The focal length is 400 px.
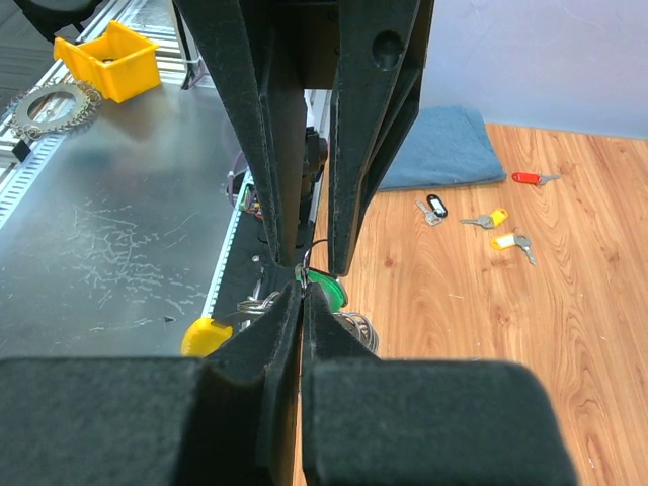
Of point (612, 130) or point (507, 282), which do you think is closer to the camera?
point (507, 282)

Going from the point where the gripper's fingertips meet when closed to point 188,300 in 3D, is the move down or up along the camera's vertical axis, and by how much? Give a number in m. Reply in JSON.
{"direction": "down", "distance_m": 0.062}

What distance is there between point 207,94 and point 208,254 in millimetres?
379

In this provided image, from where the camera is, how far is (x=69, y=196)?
62.4 cm

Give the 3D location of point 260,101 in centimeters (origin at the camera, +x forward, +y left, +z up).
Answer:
(11.5, 1.8, 4.0)

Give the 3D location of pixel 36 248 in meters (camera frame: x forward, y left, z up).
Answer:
(0.570, 0.415, -0.012)

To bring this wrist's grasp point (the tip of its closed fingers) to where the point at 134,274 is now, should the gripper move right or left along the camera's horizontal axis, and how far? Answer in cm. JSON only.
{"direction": "left", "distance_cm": 25.6}

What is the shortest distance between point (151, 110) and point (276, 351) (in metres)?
0.783

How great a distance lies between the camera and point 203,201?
0.629m

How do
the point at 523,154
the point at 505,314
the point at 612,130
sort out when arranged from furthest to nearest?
the point at 612,130, the point at 523,154, the point at 505,314

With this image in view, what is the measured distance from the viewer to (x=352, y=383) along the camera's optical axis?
32mm

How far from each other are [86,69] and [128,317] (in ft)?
1.651

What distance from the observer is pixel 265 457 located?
0.061 metres

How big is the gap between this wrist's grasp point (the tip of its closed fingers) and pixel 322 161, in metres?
0.421

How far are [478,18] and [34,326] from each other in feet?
2.711

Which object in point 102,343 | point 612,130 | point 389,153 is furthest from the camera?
point 612,130

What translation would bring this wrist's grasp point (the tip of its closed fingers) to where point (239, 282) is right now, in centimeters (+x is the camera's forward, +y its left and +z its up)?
(40.1, 10.7, -4.0)

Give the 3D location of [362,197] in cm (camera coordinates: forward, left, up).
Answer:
(14.0, -1.5, 1.5)

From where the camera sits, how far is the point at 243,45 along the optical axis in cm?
10.5

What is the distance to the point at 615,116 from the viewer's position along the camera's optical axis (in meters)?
0.787

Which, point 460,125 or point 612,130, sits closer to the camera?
point 460,125

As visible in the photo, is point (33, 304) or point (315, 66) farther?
point (33, 304)

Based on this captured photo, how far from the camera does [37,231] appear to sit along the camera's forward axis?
0.585m

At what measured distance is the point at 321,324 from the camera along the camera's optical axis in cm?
10.0

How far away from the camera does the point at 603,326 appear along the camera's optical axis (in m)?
0.539

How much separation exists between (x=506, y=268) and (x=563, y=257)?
3.86 inches

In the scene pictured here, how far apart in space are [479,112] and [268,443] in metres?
0.806
